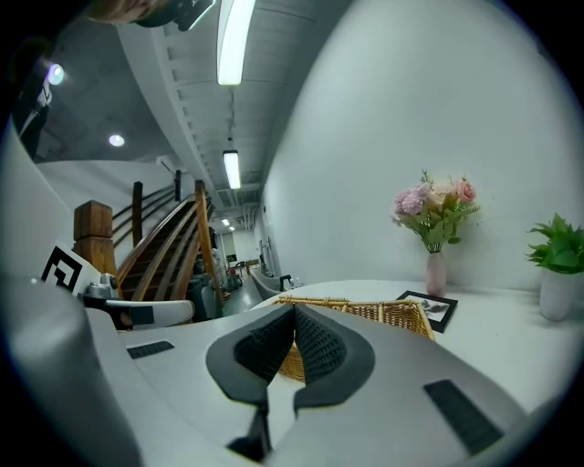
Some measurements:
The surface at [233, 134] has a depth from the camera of 1.70 m.
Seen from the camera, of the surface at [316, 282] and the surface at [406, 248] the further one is the surface at [316, 282].
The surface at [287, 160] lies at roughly 1.42 m from the camera.
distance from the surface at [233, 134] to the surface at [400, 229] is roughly 2.35 m
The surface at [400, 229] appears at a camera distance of 0.45 m.
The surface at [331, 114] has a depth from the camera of 0.64 m.
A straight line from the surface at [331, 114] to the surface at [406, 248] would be 0.81 m long.
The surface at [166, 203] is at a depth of 3.31 m.
